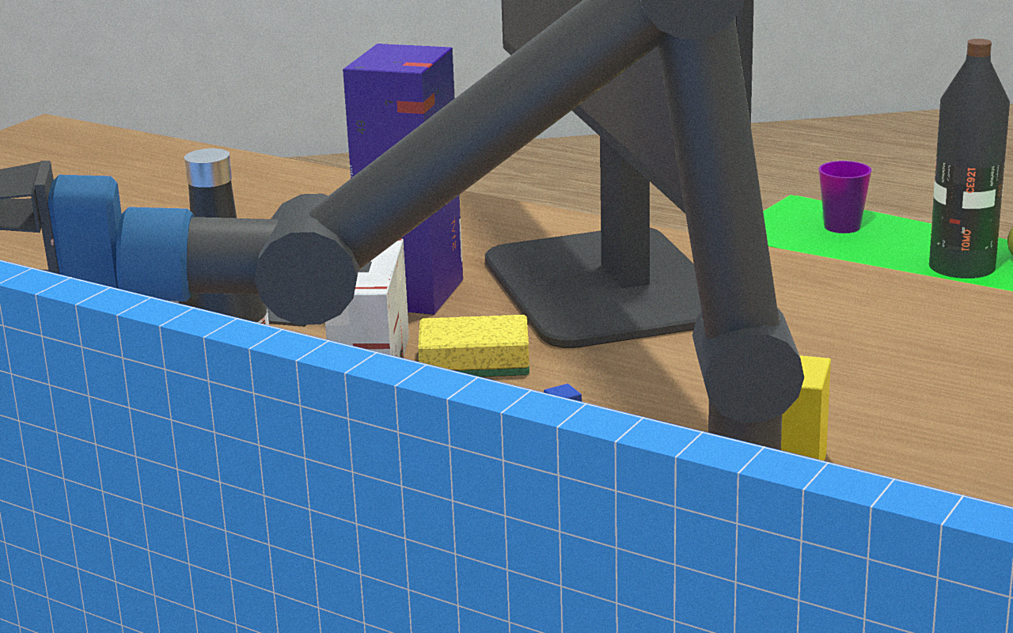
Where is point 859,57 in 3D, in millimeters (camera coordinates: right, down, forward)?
(872, -640, 4364)

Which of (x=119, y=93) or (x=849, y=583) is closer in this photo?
(x=849, y=583)

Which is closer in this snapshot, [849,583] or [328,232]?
[849,583]

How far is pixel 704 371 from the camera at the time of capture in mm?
1049

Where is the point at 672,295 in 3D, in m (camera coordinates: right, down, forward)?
(0.140, -0.018, 1.497)

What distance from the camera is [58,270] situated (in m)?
1.04

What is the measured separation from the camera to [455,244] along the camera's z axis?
1537 mm

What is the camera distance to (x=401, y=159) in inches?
39.72

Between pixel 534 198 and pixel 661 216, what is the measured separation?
0.993 ft

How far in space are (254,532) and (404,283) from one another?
75.4cm

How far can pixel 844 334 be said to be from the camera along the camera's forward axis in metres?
1.44

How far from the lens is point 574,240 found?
1.62 metres

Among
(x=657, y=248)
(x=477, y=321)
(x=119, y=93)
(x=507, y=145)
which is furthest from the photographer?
(x=119, y=93)

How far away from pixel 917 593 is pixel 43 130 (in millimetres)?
1638

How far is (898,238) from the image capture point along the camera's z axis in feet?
8.17

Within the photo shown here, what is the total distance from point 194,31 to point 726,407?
3265mm

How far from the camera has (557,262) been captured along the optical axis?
1573 millimetres

